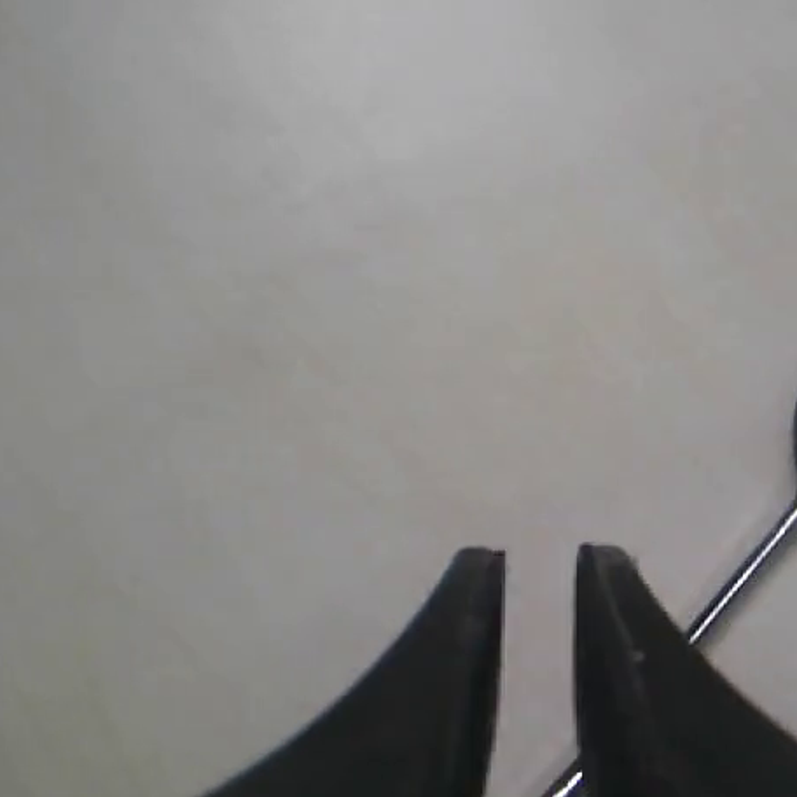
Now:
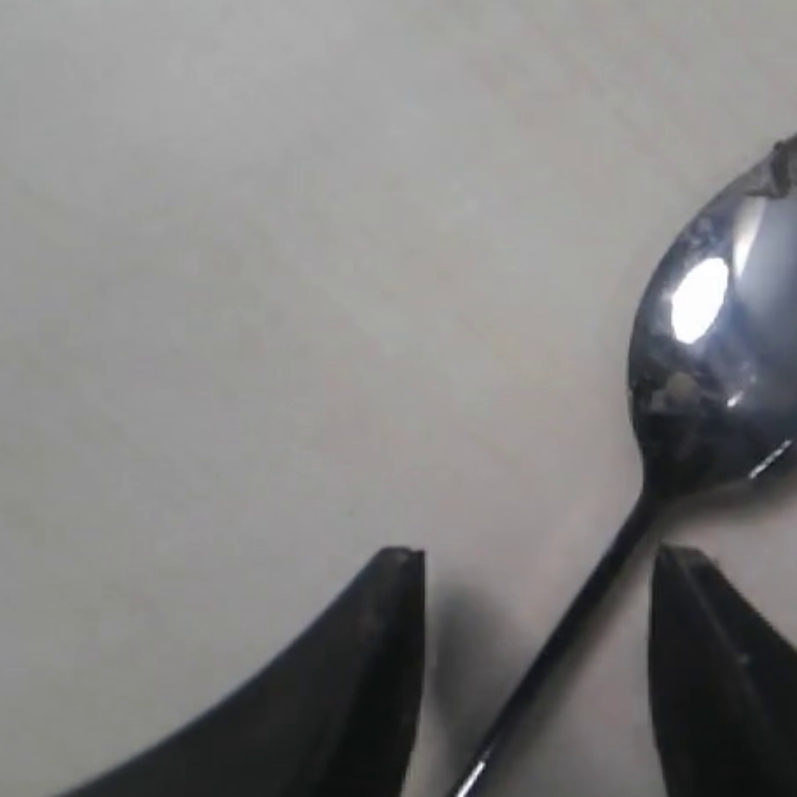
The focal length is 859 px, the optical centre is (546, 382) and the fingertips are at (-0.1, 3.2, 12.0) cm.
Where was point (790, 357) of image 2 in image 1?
out of view
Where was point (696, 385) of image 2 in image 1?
out of view
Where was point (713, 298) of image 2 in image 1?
out of view
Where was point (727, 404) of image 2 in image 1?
out of view
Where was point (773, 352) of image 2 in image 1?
out of view
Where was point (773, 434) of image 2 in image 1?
out of view
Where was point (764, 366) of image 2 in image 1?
out of view
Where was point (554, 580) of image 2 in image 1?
[720, 560]
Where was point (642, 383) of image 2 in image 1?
out of view
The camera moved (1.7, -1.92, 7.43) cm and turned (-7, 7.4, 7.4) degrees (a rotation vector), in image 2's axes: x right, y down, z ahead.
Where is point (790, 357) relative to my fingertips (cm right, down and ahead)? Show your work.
Same point in image 1: out of view, so can't triangulate
Depth ≈ 12.5 cm
Right of the camera = (x − centre x) × depth ÷ focal length = (790 − 546) × 12.5 ÷ 859 = 3.6 cm
Down from the camera = (y − centre y) × depth ÷ focal length = (357 − 382) × 12.5 ÷ 859 = -0.4 cm
Offset = (right, down, depth) − fingertips = (3.6, -0.4, 12.5) − (-0.1, 3.2, 12.0) = (3.7, -3.6, 0.5) cm
Between the fingers? no
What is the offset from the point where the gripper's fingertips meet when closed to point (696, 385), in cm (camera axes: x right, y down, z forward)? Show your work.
Same point in image 1: out of view, so can't triangulate
Depth ≈ 12.5 cm
Right of the camera = (x − centre x) × depth ÷ focal length = (696 − 546) × 12.5 ÷ 859 = 2.2 cm
Down from the camera = (y − centre y) × depth ÷ focal length = (385 − 382) × 12.5 ÷ 859 = 0.0 cm
Offset = (right, down, depth) − fingertips = (2.2, 0.0, 12.5) − (-0.1, 3.2, 12.0) = (2.3, -3.2, 0.5) cm
Between the fingers? no
